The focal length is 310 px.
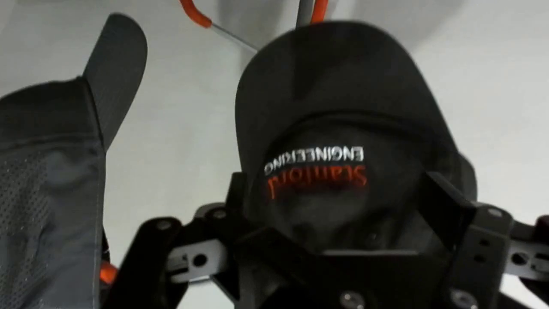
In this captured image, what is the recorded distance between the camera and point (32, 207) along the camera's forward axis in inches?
9.67

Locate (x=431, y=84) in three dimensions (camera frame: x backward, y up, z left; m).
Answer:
(-0.656, 0.148, -0.323)

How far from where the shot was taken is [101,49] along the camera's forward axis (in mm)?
277

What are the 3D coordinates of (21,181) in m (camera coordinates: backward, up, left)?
(-0.239, -0.020, 0.194)

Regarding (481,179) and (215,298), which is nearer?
(481,179)

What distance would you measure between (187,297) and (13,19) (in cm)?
127.4

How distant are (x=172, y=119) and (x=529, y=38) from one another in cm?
82.1

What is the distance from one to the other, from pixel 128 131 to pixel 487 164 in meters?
0.862

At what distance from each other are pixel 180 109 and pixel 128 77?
58.1cm

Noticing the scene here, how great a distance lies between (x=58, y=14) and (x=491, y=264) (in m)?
1.449

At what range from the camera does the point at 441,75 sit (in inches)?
25.82

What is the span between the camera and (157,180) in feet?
2.621

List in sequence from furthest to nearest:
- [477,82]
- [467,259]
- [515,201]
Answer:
[477,82]
[515,201]
[467,259]

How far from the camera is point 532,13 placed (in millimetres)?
639

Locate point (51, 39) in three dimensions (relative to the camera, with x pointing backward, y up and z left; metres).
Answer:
(-1.107, 0.407, 0.790)

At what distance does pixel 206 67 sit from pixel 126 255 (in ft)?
2.689

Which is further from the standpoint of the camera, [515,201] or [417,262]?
[515,201]

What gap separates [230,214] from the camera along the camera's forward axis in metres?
0.120

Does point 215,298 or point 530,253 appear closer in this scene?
point 530,253

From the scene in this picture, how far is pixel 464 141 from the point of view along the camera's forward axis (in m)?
0.607

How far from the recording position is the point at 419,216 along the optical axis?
0.157 meters

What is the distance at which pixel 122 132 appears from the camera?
0.882 m

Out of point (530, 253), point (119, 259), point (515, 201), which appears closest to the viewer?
point (530, 253)
